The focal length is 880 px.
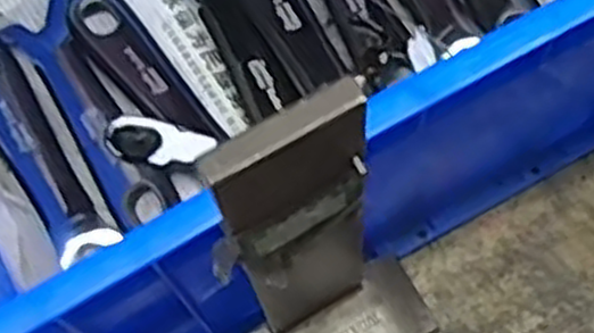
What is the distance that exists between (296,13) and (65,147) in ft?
0.475

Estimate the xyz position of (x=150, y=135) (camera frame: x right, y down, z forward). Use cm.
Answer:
(-7.6, -1.6, 46.5)

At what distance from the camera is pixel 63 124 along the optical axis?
1.600 feet

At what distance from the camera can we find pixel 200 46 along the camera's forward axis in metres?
0.511

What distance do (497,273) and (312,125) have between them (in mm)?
278

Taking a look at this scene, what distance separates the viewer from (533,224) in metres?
0.495

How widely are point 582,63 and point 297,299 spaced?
23.4 cm

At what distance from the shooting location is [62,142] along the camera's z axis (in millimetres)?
484

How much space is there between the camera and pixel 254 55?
50.4 centimetres

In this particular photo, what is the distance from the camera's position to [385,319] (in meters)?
0.433

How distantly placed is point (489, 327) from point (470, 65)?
0.696 feet

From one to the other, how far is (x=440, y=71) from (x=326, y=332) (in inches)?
6.72

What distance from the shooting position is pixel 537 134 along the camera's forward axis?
0.499 metres

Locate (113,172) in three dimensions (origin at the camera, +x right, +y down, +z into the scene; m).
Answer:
(-0.096, 0.003, 0.470)

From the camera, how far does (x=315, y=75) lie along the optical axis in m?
0.482

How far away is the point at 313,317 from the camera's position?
1.423 feet

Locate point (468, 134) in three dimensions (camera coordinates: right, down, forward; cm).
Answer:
(10.3, -1.9, 52.7)
